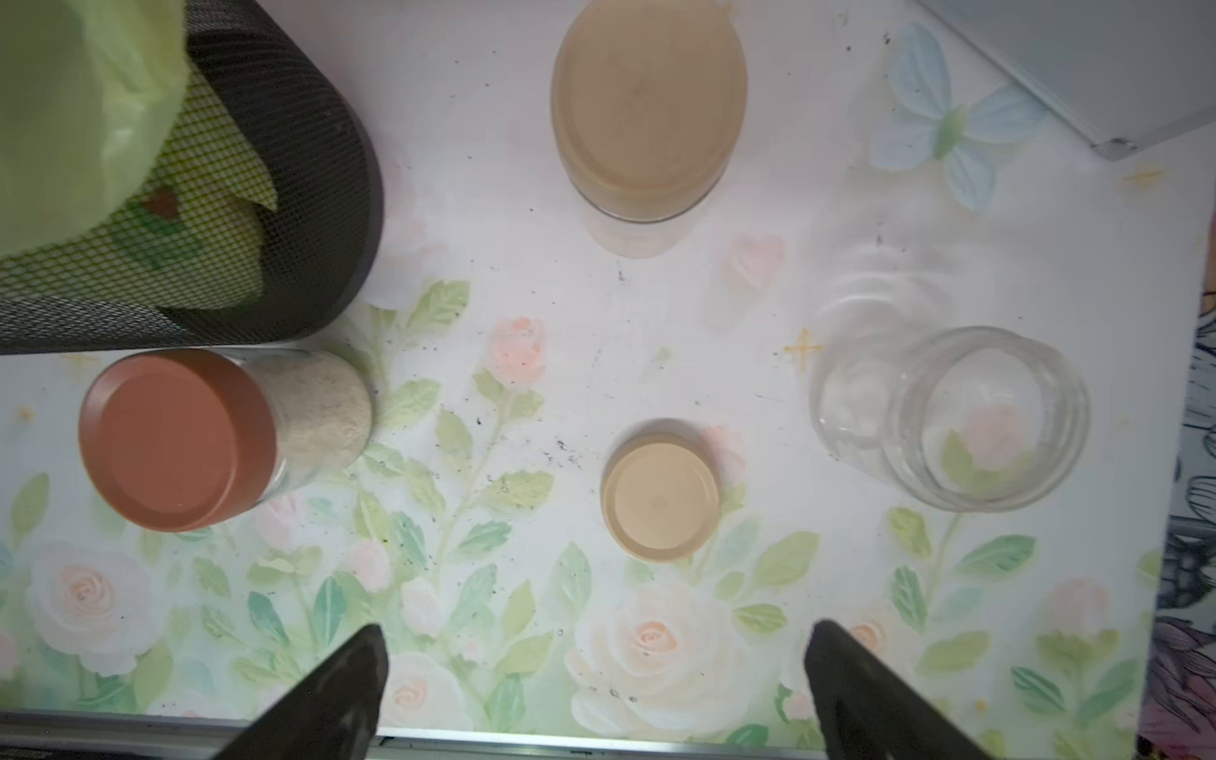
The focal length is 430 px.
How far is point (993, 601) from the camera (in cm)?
31.5
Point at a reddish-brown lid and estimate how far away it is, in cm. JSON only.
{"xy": [178, 441], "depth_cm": 19.8}
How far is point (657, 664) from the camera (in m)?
0.329
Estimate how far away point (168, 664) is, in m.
0.341
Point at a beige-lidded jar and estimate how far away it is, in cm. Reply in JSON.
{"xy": [648, 111], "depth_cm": 17.9}
